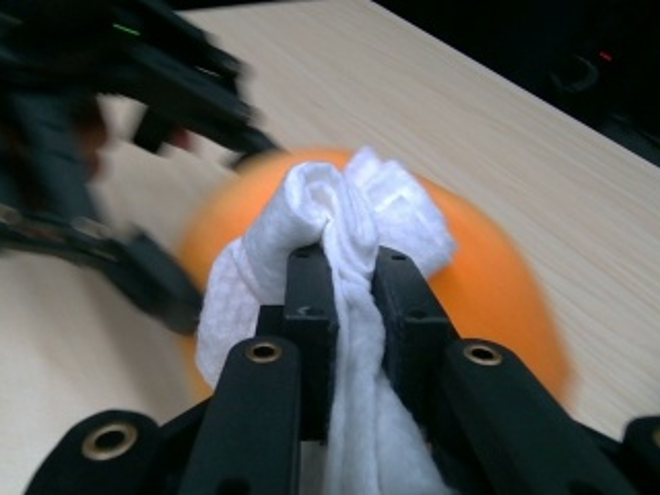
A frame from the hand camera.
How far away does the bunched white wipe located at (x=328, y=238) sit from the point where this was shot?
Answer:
9.8 cm
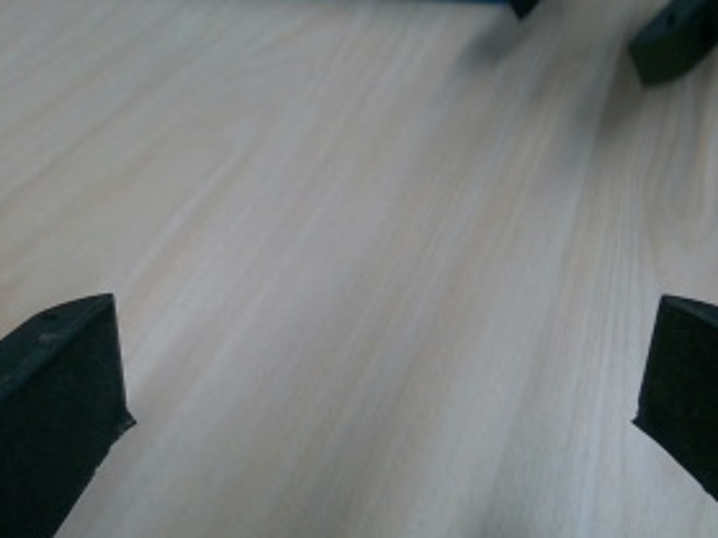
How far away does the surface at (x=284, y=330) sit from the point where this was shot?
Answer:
16.1 cm
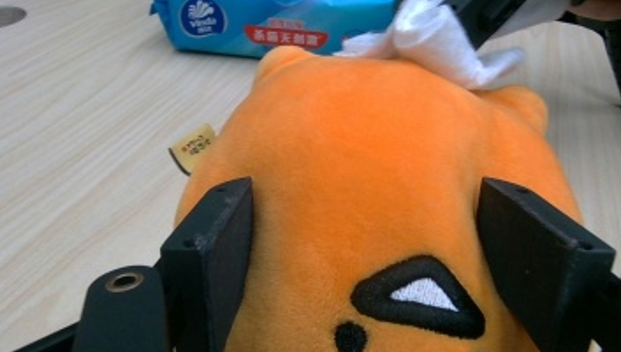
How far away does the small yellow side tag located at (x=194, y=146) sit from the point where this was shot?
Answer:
11.3 cm
